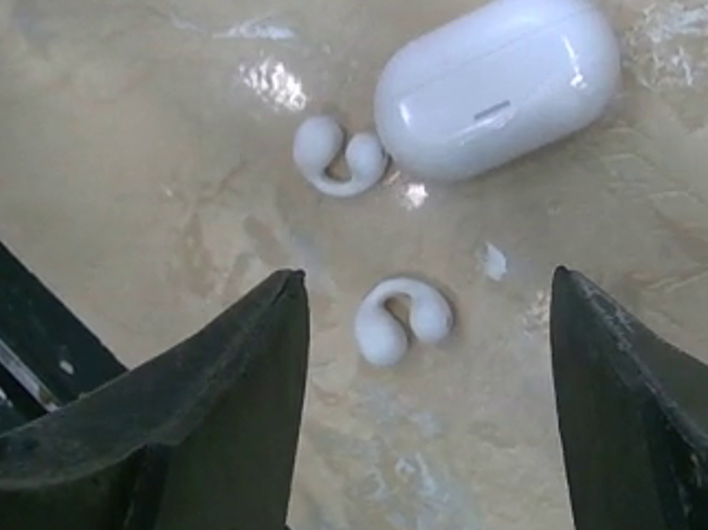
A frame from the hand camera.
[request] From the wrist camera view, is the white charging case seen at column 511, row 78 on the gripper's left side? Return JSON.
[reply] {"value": false}
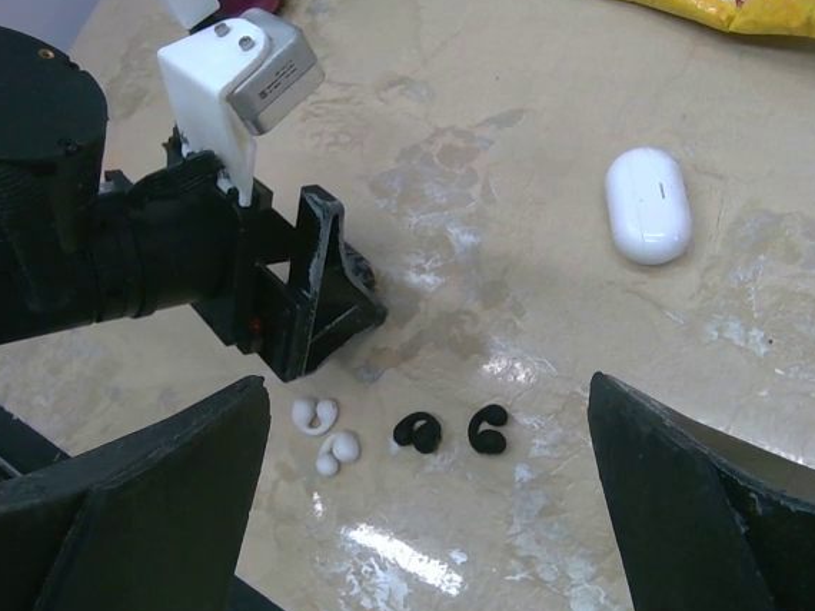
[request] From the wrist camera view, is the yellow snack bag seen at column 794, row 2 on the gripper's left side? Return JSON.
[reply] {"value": false}
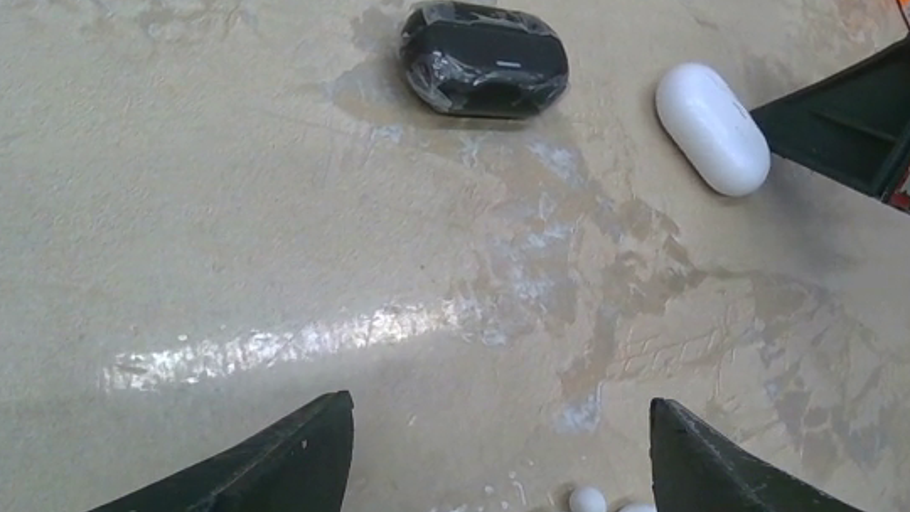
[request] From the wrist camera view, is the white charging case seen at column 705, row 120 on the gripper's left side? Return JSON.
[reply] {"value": false}
